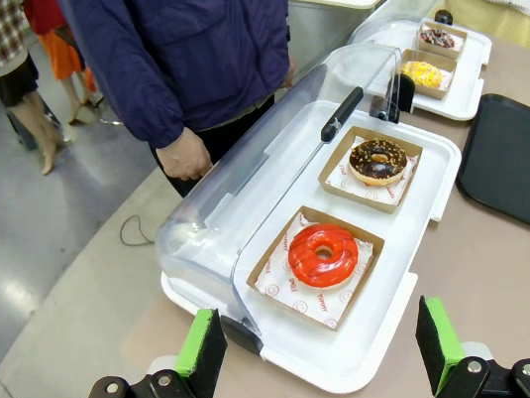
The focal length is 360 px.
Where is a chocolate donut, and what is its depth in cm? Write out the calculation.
Pixel: (376, 161)
Edge pixels: (349, 162), (406, 162)
Span in the image = 406 − 349 = 57 px
Physical span ≈ 9.4 cm
Distance from the camera = focal length × physical span / span in the image = 360 × 9.4 / 57 = 59.4 cm
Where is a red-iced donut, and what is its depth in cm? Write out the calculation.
Pixel: (324, 250)
Edge pixels: (288, 256), (357, 256)
Span in the image = 357 − 288 = 69 px
Physical span ≈ 8.8 cm
Distance from the camera = focal length × physical span / span in the image = 360 × 8.8 / 69 = 45.9 cm
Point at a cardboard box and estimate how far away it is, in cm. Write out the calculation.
Pixel: (313, 215)
Edge pixels: (290, 311), (338, 219)
Span in the image = √((338 − 290)² + (311 − 219)²) = 104 px
Physical span ≈ 14.0 cm
Distance from the camera = focal length × physical span / span in the image = 360 × 14.0 / 104 = 48.5 cm
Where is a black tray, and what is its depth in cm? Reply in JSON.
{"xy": [522, 168], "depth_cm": 57.1}
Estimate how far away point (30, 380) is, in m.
1.175
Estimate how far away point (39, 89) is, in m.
2.841
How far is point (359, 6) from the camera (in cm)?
107.6
